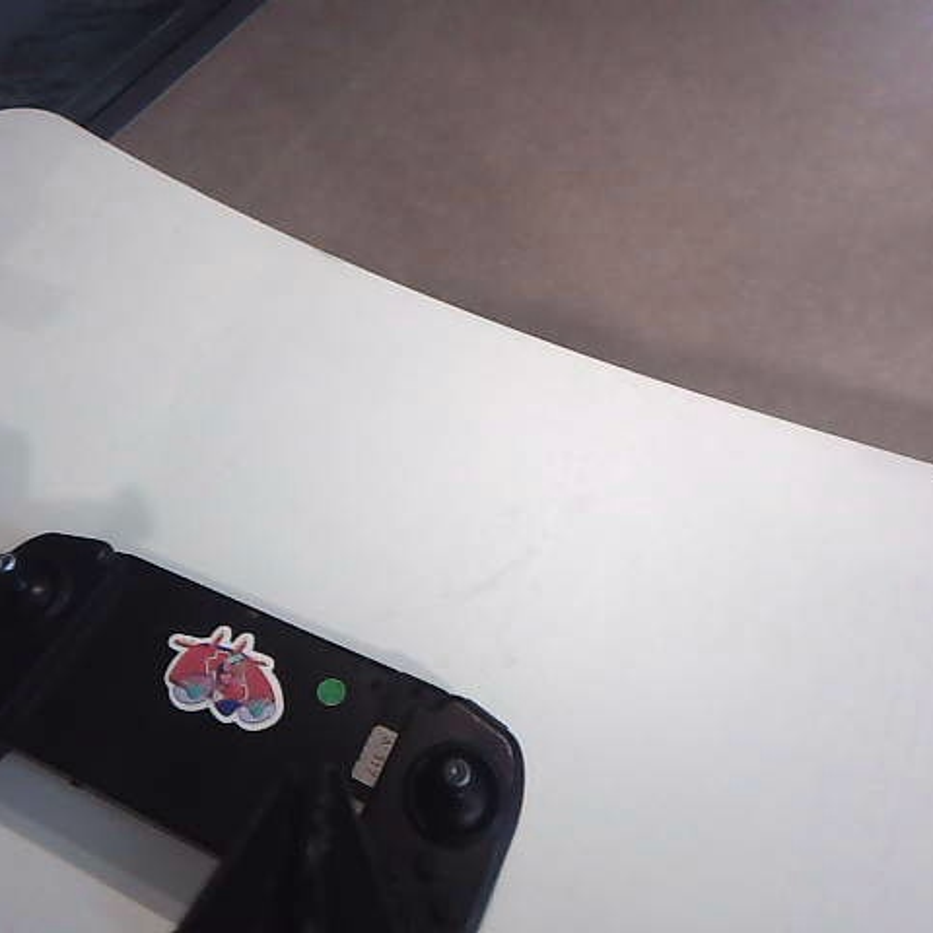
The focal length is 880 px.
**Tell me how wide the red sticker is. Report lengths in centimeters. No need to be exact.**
Probably around 3 centimetres.

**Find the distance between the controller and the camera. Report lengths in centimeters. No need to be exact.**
31 centimetres.

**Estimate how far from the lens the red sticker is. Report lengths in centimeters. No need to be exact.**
That's 31 centimetres.

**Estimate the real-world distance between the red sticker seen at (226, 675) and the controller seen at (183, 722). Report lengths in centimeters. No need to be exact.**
The distance is about 2 centimetres.

